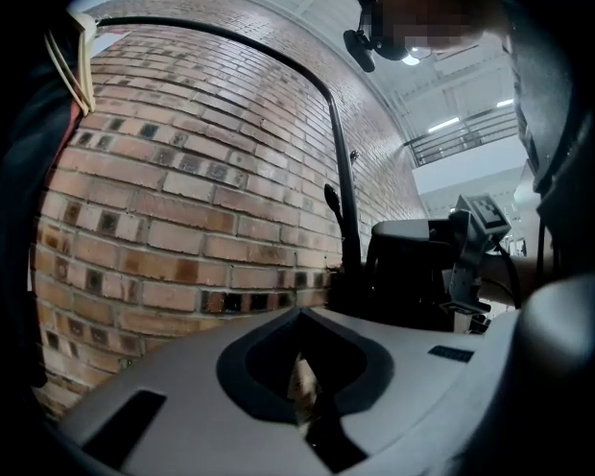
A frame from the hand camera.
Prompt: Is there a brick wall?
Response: Yes, on the left and centre.

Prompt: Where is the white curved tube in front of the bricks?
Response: The curved tube there is black, not white.

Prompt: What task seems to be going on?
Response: Unclear; perhaps handling or setting up equipment by a wall.

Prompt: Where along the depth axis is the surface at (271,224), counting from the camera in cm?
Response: 40.0 centimeters

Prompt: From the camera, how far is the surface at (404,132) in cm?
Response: 312.1 centimeters

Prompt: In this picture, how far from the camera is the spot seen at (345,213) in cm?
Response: 21.8 centimeters

